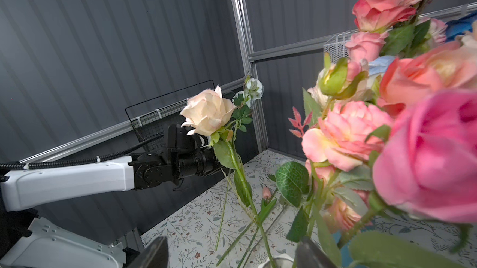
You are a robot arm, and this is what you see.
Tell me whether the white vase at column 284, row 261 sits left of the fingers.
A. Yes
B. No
B
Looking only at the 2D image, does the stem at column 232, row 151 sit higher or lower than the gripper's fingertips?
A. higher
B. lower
A
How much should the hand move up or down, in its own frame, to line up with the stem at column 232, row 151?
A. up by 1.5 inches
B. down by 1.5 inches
B
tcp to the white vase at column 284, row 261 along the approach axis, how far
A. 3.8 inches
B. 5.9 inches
A
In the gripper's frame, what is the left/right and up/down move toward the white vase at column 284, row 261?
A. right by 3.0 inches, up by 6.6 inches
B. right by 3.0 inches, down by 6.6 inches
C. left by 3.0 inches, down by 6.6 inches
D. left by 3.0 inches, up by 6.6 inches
B
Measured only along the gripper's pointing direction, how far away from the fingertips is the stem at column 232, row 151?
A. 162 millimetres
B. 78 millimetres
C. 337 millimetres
A
